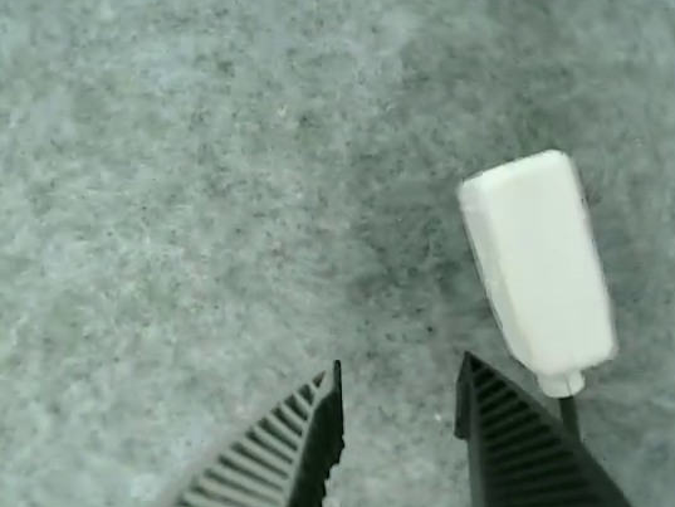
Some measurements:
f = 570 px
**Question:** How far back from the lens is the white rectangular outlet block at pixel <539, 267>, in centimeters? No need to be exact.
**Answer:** Its depth is about 12 centimeters.

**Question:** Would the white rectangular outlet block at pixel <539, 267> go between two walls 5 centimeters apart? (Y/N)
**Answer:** Y

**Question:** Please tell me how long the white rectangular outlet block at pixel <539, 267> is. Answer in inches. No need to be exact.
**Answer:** Roughly 2 inches.

